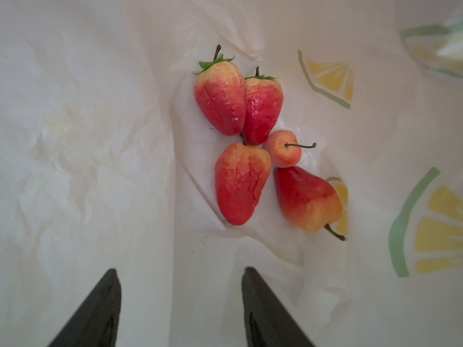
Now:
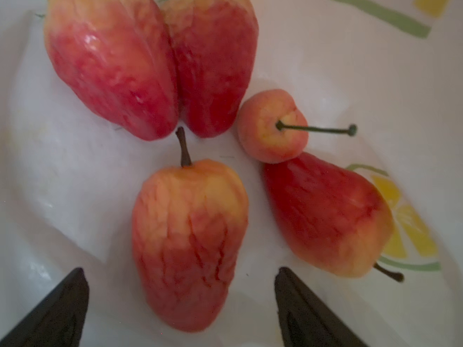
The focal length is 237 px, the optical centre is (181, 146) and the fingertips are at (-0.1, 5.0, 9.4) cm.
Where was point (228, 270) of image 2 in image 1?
[257, 193]
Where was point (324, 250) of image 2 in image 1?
[300, 208]
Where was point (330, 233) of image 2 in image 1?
[304, 199]
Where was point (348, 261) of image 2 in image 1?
[311, 214]
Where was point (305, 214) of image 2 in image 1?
[293, 191]
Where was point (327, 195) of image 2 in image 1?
[305, 184]
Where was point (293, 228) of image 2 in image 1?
[286, 199]
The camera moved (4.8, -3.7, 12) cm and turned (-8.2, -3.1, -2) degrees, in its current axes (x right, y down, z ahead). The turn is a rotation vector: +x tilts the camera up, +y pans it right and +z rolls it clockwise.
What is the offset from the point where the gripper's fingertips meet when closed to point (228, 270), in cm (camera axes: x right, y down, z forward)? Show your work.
In image 1: (257, 193)
Lens distortion: small
Corrected for the turn = (257, 193) rotated by (8.2, 3.1, 2) degrees = (269, 162)
Parallax in y = 162 - 270 = -108 px
Pixels from centre = 162 - 146 = 16 px
Depth = (focal length * move down - pixels from centre * move ahead) / parallax = (237 * (-3.7) - 16 * 12) / (-108) = (-876.9 - 192) / (-108) = -1068.9 / (-108) = 9.9 cm
Right of the camera: about 1.9 cm
Down from the camera: about 4.9 cm
From the fingertips = (right, down, depth) - fingertips = (1.9, 4.9, 9.9) - (-0.1, 5.0, 9.4) = (2.0, -0.1, 0.5) cm
Between the fingers? maybe
